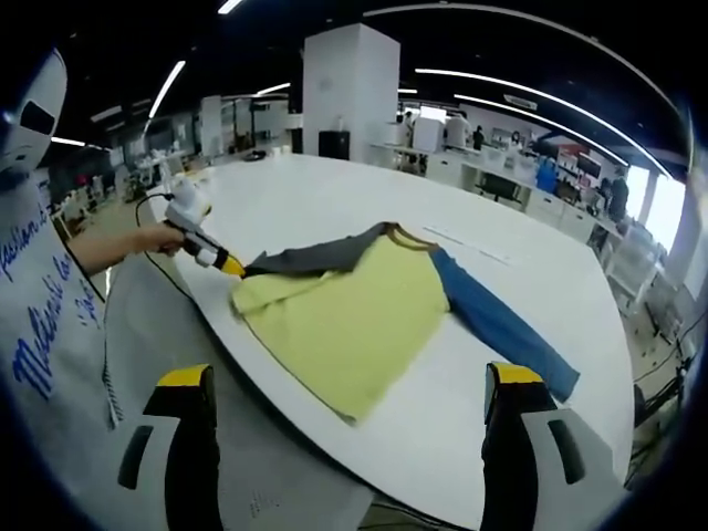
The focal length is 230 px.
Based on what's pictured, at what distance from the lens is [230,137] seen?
5247mm

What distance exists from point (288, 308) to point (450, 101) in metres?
7.040

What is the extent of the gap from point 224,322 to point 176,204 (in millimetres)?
210

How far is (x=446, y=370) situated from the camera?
0.286 m

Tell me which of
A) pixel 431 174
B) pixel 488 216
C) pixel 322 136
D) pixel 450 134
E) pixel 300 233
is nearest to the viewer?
pixel 300 233

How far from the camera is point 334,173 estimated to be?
1.136m

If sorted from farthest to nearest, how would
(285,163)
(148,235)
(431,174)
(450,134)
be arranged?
(450,134), (431,174), (285,163), (148,235)

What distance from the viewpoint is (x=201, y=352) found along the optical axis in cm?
29.7

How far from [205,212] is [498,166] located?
2529mm

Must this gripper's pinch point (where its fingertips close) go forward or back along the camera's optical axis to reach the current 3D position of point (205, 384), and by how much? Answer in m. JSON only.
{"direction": "back", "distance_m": 0.047}

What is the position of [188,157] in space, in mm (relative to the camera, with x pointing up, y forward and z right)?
(2885, 4659, -4282)

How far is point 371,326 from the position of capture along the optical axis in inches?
13.71

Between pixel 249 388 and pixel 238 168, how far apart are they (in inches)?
57.22

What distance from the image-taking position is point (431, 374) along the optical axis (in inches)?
11.06

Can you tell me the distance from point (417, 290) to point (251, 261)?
34.8 centimetres

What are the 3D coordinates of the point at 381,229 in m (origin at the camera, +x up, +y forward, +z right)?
(0.095, 0.601, 0.082)

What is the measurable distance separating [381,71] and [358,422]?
3.638 metres

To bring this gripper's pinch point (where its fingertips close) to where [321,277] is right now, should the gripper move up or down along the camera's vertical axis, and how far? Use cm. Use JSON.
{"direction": "up", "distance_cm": 3.5}

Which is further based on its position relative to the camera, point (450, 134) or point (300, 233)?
point (450, 134)

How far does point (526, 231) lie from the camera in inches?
27.56

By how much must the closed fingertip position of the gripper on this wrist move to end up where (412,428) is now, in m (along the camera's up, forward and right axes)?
(-0.135, 0.091, 0.062)

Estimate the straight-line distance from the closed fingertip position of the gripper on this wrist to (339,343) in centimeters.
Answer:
20.2

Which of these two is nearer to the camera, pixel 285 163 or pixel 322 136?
pixel 285 163

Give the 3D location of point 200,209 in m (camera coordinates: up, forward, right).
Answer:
(0.091, 0.316, -0.240)

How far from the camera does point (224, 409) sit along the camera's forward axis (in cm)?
23.5

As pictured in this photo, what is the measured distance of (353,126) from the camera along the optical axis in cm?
262.3

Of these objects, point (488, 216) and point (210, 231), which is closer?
point (210, 231)
